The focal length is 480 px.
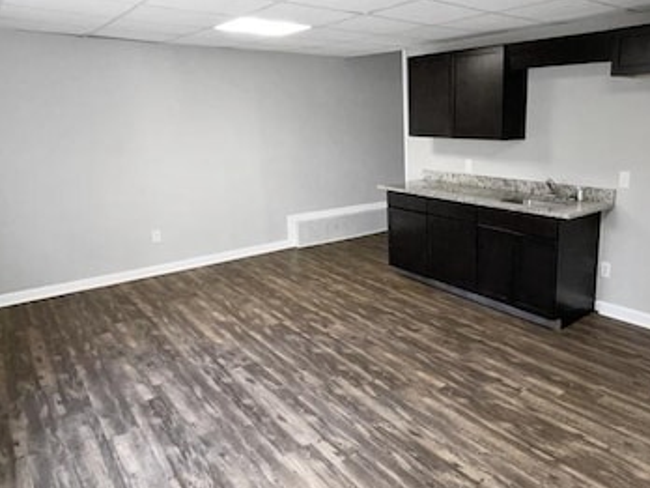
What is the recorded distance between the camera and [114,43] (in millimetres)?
5000

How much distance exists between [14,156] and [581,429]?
4975 millimetres

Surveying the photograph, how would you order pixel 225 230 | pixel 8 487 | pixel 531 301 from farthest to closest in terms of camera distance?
pixel 225 230, pixel 531 301, pixel 8 487

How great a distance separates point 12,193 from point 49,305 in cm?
102

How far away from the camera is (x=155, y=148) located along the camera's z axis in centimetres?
537

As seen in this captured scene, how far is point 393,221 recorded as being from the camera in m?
4.99

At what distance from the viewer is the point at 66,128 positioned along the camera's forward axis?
497cm

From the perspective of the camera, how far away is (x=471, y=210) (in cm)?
399

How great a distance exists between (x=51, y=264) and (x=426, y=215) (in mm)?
3505

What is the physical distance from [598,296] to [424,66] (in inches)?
108

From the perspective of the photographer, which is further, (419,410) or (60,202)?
(60,202)

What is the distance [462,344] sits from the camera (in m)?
3.39

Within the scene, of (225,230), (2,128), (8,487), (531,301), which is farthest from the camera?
(225,230)

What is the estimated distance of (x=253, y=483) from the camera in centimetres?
236

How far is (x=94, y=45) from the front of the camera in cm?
493

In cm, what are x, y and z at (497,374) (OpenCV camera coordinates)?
(114, 85, 293)

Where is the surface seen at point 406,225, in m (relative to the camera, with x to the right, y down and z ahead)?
(0.88, -0.19, 4.81)

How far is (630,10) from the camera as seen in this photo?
288 cm

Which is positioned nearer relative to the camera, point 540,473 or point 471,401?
point 540,473

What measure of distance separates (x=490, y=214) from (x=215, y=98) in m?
3.33

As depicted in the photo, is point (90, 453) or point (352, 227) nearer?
point (90, 453)

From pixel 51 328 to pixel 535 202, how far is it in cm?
402

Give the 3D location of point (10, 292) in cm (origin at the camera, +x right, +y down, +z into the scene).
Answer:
(-265, 42, 500)
